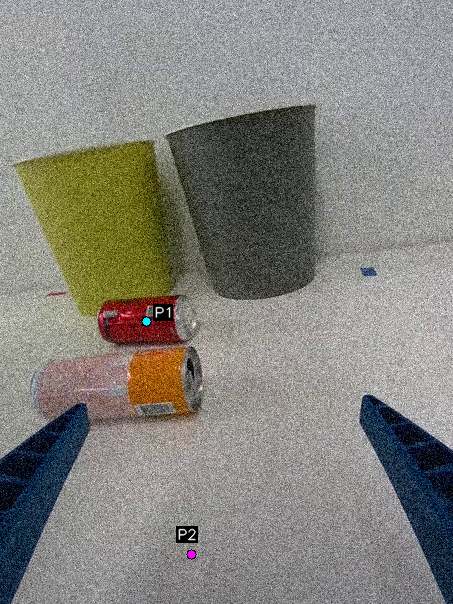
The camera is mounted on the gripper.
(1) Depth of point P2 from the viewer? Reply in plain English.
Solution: By my estimate, point P2 is 19.1 centimetres from the camera.
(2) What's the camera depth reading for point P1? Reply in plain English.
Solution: By my estimate, point P1 is 40.6 centimetres from the camera.
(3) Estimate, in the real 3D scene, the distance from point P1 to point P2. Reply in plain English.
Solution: The vector from point P1 to point P2 has a length of 25.2 centimetres.
